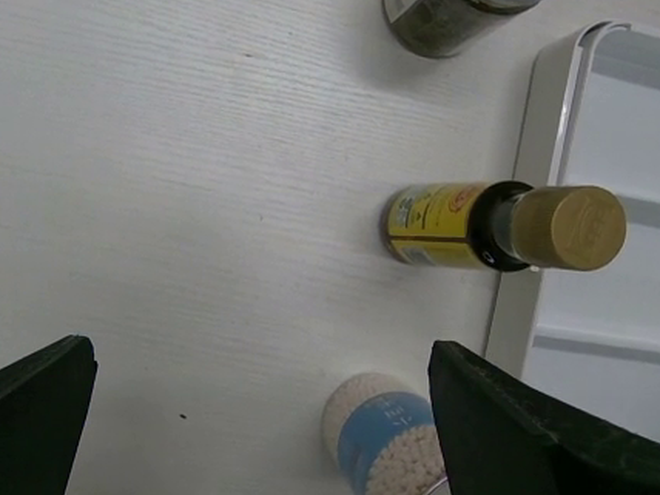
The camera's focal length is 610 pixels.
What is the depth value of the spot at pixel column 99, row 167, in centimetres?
about 31 centimetres
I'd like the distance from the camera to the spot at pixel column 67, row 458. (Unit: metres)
about 0.13 metres
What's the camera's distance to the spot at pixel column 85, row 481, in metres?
about 0.31 metres
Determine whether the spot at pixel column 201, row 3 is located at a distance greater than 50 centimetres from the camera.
nope
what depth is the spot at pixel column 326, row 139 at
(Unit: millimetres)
about 334 millimetres
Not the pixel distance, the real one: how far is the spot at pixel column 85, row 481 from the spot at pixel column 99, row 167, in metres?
about 0.17 metres
